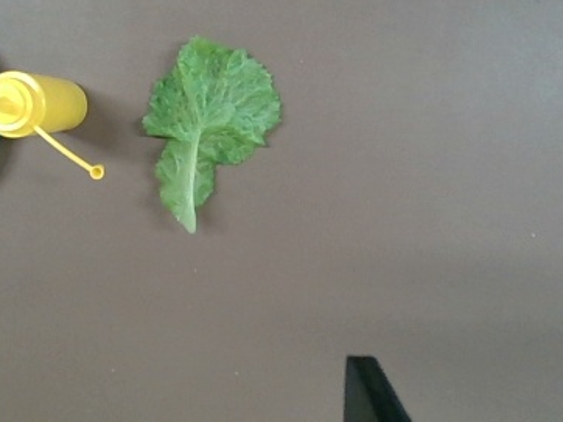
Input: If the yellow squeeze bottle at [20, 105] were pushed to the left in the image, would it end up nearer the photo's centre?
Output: No.
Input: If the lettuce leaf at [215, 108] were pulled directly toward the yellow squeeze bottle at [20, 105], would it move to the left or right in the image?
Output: Left.
